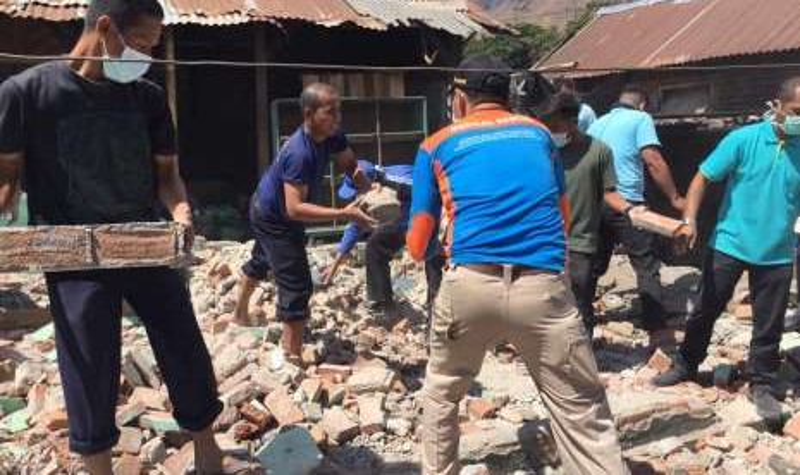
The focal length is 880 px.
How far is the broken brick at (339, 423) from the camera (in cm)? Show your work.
Endpoints: (327, 408), (346, 440)
Real size ≈ 18.0 cm
Size in pixels = sqrt((346 - 327)^2 + (440 - 408)^2) = 37 px
Distance from the camera = focal length * real size / size in pixels = 880 * 18.0 / 37 = 428.1 cm
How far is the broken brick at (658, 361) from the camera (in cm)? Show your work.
Endpoints: (664, 350), (656, 371)
Real size ≈ 14.4 cm
Size in pixels = sqrt((664 - 656)^2 + (371 - 350)^2) = 22 px
Distance from the camera = focal length * real size / size in pixels = 880 * 14.4 / 22 = 576.0 cm
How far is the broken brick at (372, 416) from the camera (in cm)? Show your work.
Endpoints: (371, 393), (371, 434)
Real size ≈ 20.5 cm
Size in pixels = 434 - 393 = 41 px
Distance from the camera = focal length * real size / size in pixels = 880 * 20.5 / 41 = 440.0 cm
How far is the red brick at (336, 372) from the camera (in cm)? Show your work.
Endpoints: (315, 371), (351, 373)
Real size ≈ 20.1 cm
Size in pixels = sqrt((351 - 315)^2 + (373 - 371)^2) = 36 px
Distance from the camera = focal length * real size / size in pixels = 880 * 20.1 / 36 = 491.3 cm
